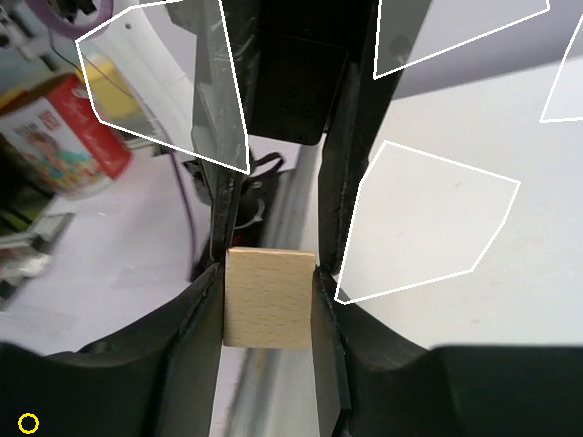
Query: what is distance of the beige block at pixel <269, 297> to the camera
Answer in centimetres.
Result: Roughly 13.4cm.
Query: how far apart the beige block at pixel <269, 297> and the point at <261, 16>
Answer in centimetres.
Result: Roughly 10.7cm.
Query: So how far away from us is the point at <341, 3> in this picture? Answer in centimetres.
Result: Roughly 15.2cm.
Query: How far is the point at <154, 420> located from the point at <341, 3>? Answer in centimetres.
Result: Roughly 14.9cm.
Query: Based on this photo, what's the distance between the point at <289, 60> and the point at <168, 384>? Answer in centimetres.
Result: Roughly 13.7cm.
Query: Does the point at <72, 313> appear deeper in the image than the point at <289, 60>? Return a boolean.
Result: True
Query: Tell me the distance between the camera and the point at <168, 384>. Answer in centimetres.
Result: Roughly 7.3cm.
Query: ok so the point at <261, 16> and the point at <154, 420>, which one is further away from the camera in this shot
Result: The point at <261, 16>.
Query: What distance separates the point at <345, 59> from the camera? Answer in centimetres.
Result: Roughly 16.6cm.
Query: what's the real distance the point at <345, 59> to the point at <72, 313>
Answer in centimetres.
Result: Roughly 61.7cm.
